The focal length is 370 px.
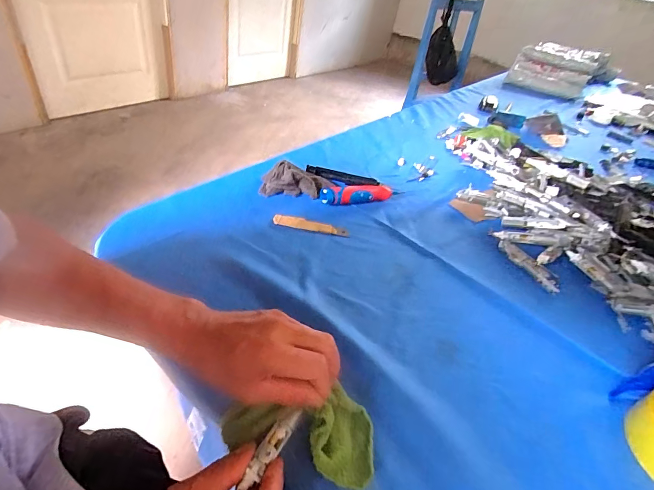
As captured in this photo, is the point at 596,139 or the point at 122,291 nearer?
the point at 122,291

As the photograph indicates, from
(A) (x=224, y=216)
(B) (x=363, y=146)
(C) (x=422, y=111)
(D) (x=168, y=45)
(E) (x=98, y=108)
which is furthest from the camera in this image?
(D) (x=168, y=45)

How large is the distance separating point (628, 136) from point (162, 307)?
1337 mm

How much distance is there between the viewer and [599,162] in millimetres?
938

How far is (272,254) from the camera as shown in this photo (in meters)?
0.515

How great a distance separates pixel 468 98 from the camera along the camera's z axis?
4.158 feet

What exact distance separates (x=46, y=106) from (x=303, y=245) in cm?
207.1

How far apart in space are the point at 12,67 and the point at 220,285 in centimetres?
206.1

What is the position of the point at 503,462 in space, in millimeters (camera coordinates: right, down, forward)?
(158, 196, 353)

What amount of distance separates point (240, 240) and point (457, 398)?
0.333 meters

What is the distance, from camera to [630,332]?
1.672 feet

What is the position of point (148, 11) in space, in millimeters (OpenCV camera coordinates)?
(-1073, -1406, 2092)

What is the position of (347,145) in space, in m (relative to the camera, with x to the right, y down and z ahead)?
(0.044, -0.228, 0.830)

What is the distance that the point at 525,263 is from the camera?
1.878 ft

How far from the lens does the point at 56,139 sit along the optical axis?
6.141ft

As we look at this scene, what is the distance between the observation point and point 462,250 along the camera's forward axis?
590 millimetres

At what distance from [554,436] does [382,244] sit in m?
0.302

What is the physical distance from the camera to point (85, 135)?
76.45 inches

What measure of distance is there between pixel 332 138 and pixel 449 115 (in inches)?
16.77

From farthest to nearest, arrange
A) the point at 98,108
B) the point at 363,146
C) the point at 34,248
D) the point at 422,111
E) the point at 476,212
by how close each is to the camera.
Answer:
the point at 98,108, the point at 422,111, the point at 363,146, the point at 476,212, the point at 34,248

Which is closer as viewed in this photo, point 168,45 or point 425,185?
point 425,185

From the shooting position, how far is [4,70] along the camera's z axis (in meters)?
1.658
